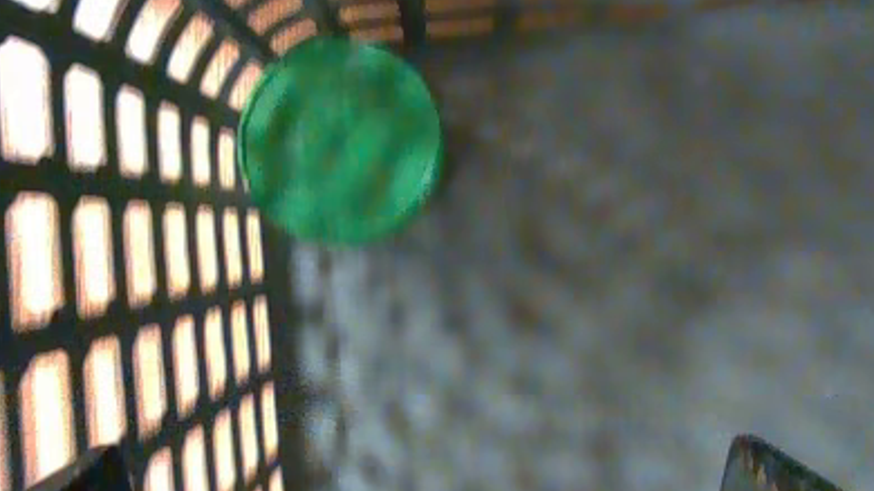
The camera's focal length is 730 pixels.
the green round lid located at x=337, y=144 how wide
0.065 m
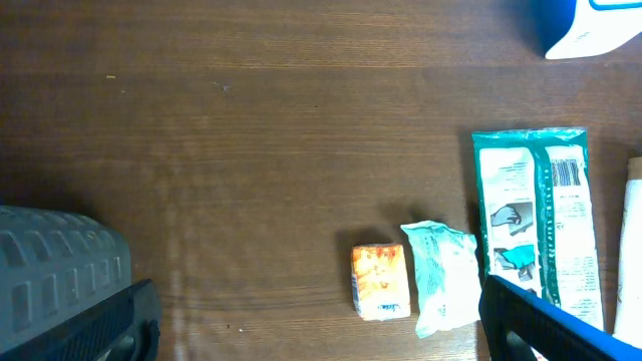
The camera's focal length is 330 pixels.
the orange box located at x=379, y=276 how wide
0.057 m
